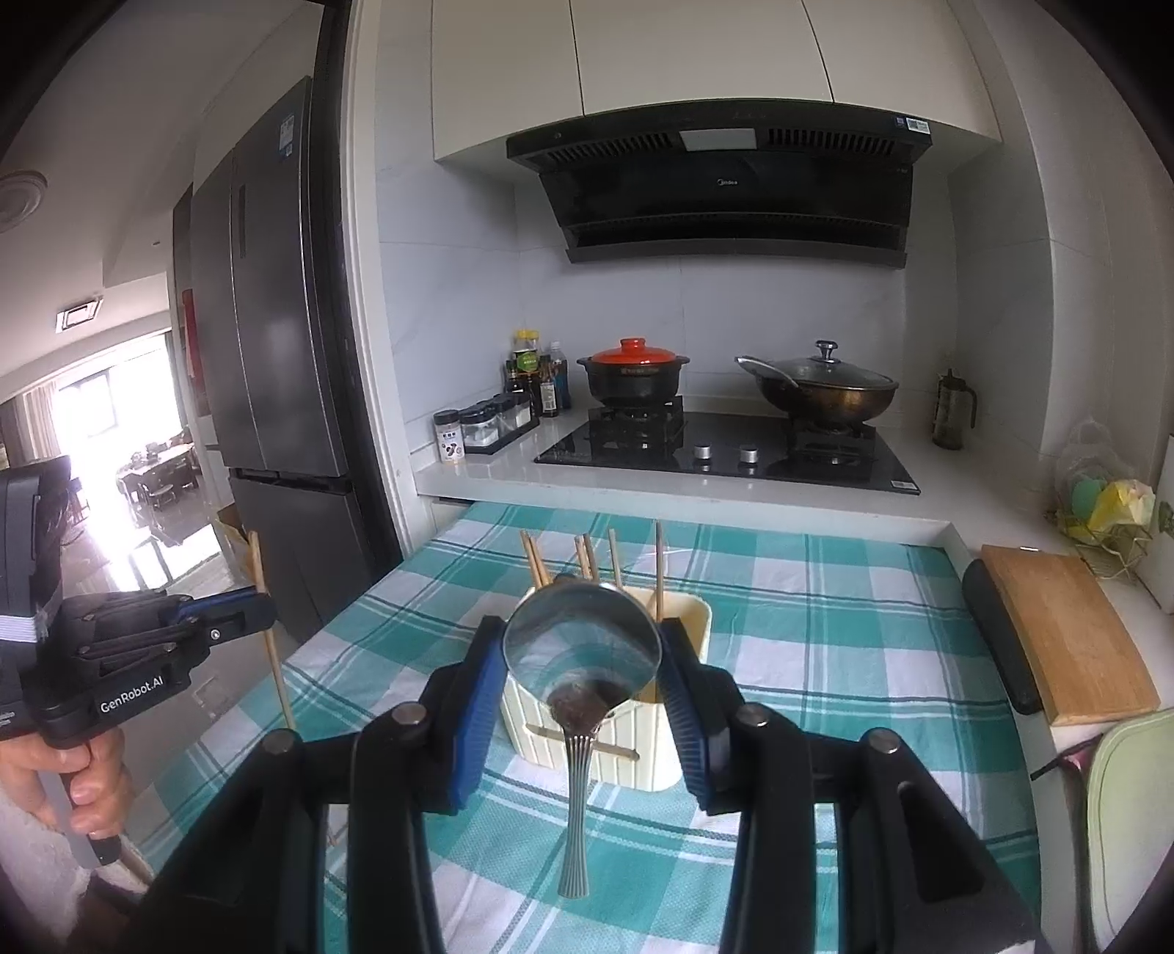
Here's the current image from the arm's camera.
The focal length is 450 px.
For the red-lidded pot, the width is 8in.
